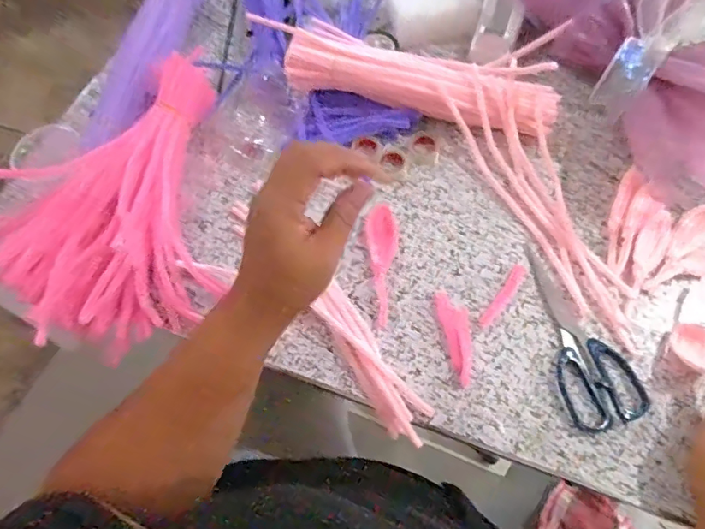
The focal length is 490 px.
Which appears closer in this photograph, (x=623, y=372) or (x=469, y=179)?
(x=623, y=372)

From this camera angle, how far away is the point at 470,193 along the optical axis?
0.525m

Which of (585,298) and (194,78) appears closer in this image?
(585,298)

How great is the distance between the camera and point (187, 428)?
1.122 ft

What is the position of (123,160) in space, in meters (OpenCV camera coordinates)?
(-0.231, -0.105, 0.513)

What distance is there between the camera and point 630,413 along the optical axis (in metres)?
0.417

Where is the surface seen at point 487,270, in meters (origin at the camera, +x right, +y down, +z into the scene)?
(0.136, 0.007, 0.486)

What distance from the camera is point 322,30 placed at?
583 millimetres

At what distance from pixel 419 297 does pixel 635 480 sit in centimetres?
24.2

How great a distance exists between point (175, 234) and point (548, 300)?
381 mm

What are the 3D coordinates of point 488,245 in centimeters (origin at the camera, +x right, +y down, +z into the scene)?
(14.1, -2.0, 49.7)

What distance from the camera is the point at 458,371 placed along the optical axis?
0.446 meters

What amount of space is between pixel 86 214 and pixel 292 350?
0.237m

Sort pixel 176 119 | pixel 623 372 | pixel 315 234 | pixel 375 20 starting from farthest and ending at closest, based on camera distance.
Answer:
pixel 375 20 > pixel 176 119 > pixel 623 372 > pixel 315 234

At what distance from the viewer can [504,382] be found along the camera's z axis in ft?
1.443

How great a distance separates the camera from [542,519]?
1.672 feet

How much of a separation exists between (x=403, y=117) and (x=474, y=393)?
314mm

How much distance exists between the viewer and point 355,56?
0.523 m

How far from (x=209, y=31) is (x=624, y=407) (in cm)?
66.5

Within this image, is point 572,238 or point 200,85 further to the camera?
point 200,85

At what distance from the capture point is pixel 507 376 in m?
0.441

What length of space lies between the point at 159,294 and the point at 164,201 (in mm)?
96

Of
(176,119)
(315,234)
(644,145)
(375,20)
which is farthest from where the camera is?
(375,20)
